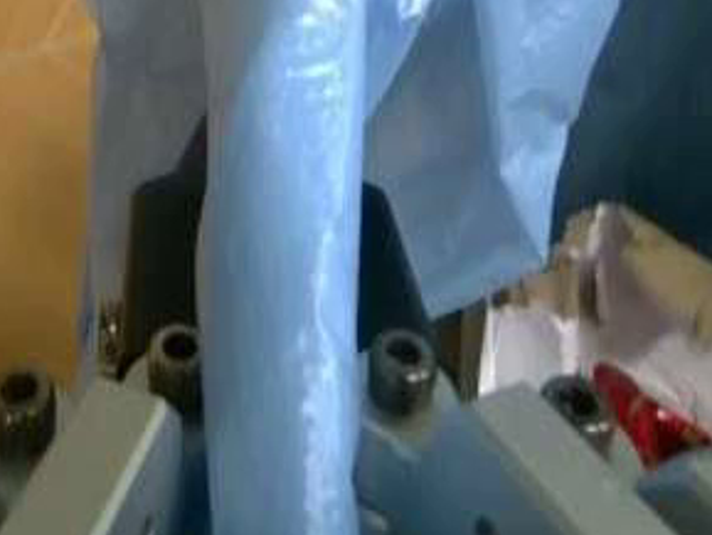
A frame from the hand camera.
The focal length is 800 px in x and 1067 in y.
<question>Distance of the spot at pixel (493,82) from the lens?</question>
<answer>135 mm</answer>
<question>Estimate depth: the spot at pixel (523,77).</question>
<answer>139 mm</answer>
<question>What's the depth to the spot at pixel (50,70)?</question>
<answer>496 mm</answer>
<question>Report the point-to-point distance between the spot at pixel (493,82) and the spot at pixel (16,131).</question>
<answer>415 mm</answer>
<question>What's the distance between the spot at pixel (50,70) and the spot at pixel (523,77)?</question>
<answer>429 mm</answer>
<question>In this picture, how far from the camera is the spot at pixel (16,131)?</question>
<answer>475 mm</answer>
